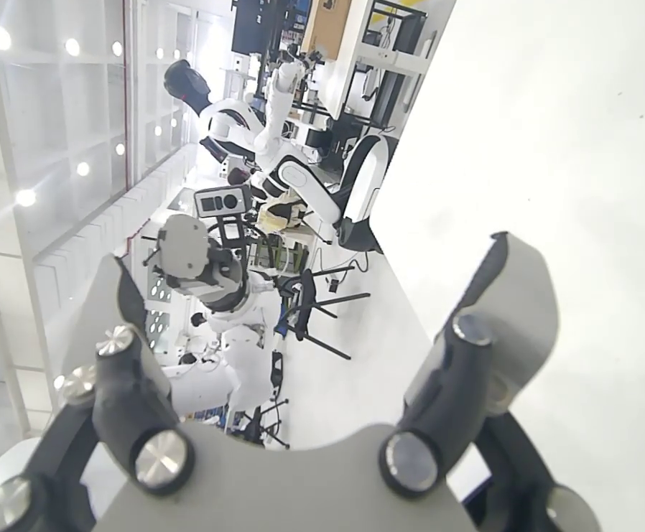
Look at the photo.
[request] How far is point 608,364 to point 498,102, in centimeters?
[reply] Close to 28.0 centimeters.
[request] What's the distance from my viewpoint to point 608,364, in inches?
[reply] About 9.2 inches.
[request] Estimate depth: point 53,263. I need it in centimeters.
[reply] That's 391.1 centimeters.
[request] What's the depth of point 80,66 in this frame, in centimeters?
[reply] 382.1 centimeters.
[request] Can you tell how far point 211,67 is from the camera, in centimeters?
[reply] It's about 492.8 centimeters away.
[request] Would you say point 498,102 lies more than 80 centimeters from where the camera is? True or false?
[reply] False
